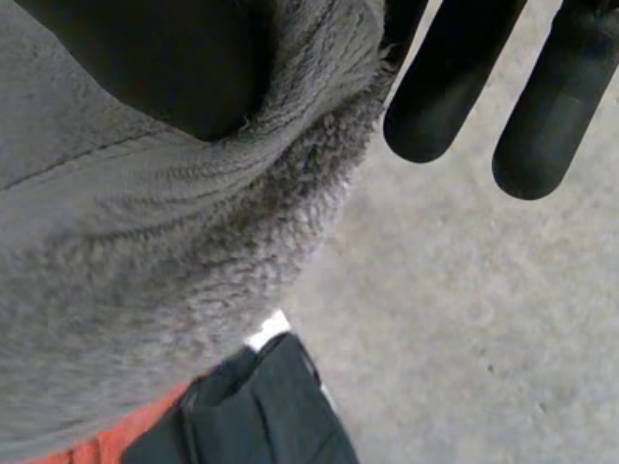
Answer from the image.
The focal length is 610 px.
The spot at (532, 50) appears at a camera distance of 634 millimetres.
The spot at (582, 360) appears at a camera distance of 704 millimetres.
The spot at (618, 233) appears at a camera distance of 654 millimetres.
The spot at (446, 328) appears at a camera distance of 750 millimetres.
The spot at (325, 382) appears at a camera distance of 828 millimetres.
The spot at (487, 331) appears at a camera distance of 734 millimetres.
